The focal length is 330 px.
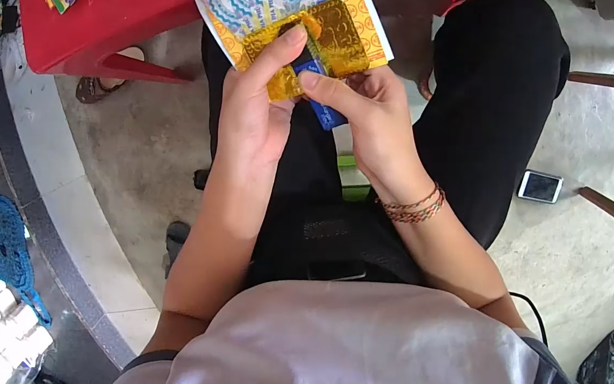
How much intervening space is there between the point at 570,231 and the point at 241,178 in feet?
3.54

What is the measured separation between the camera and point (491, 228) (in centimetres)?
36.3

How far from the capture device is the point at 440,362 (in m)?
0.19

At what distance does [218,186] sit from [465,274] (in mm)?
254

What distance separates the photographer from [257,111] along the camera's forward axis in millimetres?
252

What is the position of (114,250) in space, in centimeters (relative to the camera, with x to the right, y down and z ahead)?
(-64.5, 21.6, 98.1)

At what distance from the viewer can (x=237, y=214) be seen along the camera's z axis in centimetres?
29.5

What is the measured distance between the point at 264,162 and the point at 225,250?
95 millimetres

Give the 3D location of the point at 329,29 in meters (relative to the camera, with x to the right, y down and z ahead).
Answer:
(0.018, -0.127, 0.241)

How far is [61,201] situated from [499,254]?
1.42 m

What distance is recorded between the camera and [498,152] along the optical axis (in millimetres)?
297

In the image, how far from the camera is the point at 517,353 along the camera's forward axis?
0.18 meters

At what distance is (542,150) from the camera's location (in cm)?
75.1

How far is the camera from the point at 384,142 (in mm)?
249

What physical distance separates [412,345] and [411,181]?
13.2 centimetres

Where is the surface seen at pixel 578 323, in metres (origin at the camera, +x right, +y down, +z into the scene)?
(1.097, 0.593, 0.954)

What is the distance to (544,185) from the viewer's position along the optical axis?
0.77 metres
